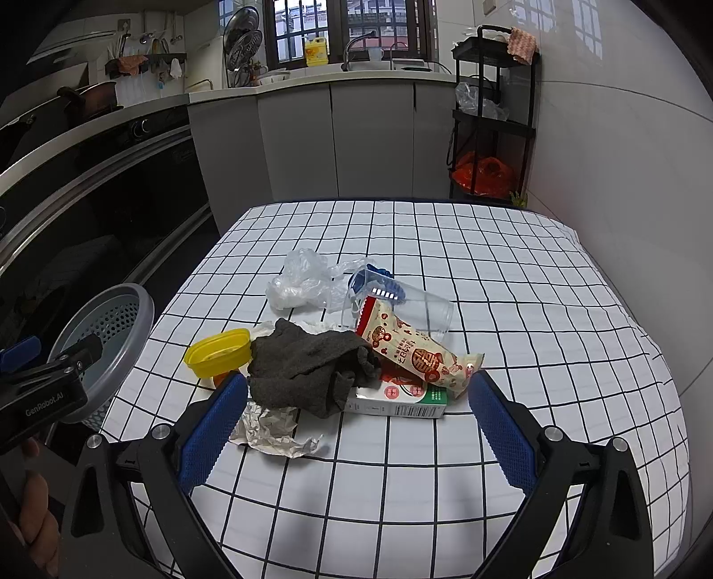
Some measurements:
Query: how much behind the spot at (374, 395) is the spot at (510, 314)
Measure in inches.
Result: 3.5 inches
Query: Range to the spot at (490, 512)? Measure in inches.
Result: 5.6 inches
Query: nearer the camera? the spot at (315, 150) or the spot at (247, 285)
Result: the spot at (247, 285)
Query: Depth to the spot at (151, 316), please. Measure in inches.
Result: 12.0 inches
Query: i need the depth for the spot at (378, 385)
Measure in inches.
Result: 8.1 inches
